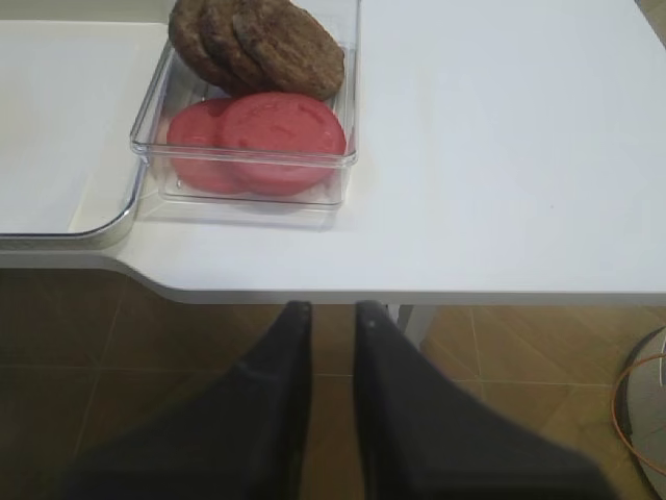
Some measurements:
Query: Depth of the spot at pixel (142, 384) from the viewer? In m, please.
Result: 1.050 m
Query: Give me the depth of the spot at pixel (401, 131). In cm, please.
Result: 38.5 cm
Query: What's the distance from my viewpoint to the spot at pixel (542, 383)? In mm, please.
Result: 1087 mm
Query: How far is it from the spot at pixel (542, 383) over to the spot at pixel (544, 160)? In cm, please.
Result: 85.2 cm
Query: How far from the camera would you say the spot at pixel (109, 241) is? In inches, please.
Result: 11.9 in
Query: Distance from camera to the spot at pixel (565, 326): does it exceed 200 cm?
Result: no
